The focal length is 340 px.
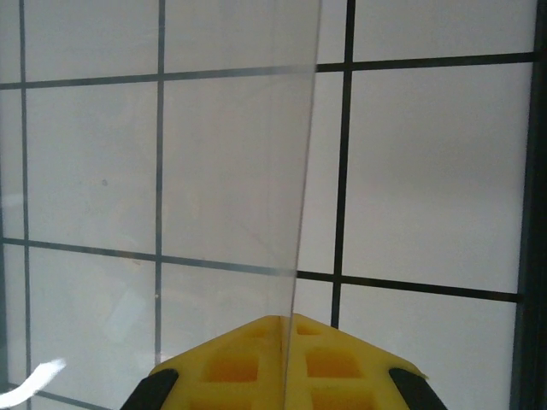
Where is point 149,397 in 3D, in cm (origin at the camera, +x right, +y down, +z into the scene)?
(-2.0, 3.0, 5.4)

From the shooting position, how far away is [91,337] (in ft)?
0.646

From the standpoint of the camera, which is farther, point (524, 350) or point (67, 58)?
point (67, 58)

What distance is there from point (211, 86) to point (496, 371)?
0.611 feet

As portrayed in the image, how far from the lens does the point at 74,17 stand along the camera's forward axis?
191 mm

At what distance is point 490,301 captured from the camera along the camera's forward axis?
14.5 centimetres

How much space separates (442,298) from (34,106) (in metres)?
0.247

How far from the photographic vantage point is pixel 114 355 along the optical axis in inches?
7.61

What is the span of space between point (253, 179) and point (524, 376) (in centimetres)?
14.4

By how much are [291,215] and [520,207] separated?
98mm

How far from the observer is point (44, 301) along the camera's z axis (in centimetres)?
20.6

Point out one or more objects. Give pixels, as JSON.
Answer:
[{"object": "clear pane", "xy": [231, 171]}]

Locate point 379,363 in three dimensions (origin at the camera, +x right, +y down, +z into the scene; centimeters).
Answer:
(2.0, 2.9, 6.4)

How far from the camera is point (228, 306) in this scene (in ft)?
0.560

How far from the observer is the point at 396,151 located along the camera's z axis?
152 mm

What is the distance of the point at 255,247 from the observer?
0.164 meters

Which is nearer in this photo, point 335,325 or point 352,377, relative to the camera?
point 352,377
